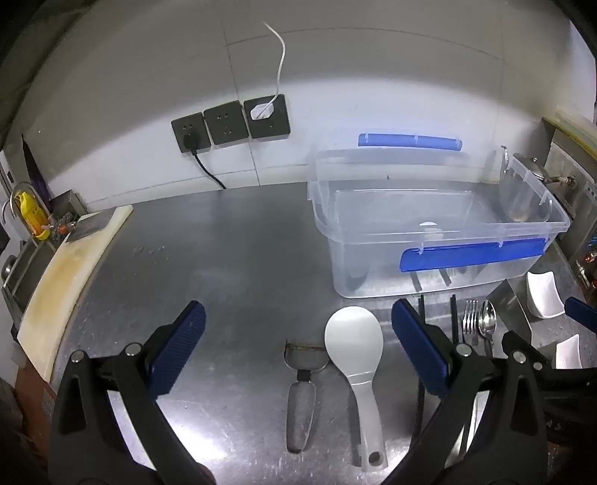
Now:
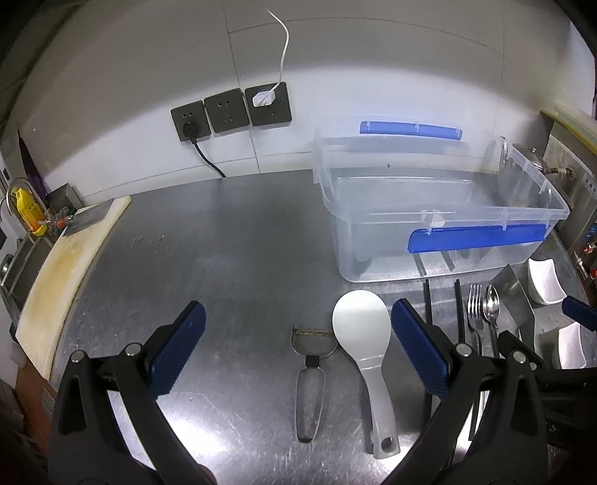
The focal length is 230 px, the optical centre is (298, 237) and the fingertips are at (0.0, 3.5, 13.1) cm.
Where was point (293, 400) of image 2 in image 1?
[284, 412]
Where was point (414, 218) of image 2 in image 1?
[406, 238]
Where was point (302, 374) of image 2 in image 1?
[293, 387]
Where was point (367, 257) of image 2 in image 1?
[361, 274]
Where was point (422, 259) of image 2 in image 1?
[418, 274]
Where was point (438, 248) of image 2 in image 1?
[430, 267]
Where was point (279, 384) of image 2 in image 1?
[271, 396]
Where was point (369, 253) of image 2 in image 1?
[363, 270]
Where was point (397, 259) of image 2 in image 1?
[392, 275]
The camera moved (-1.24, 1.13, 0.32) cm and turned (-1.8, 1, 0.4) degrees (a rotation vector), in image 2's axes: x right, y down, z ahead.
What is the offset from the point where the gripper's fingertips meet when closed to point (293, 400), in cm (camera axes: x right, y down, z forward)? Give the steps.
Match in image 1: (284, 412)
Lens distortion: too large to triangulate
Estimated depth ≈ 20.7 cm
Right of the camera ≈ -0.5 cm
Down from the camera ≈ 17.9 cm
Offset = (right, down, depth) − fingertips = (-0.5, 17.9, 20.7) − (0.0, 3.5, 13.1) = (-0.5, 14.4, 7.6) cm
Between the fingers? no
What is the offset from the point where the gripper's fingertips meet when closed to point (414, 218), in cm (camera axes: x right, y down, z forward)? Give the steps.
Match in image 1: (406, 238)
Lens distortion: too large to triangulate
Estimated depth ≈ 19.7 cm
Right of the camera ≈ 11.0 cm
Down from the camera ≈ -1.8 cm
Offset = (right, down, depth) − fingertips = (11.0, -1.8, 19.7) − (0.0, 3.5, 13.1) = (11.0, -5.3, 6.6) cm
Between the fingers? no
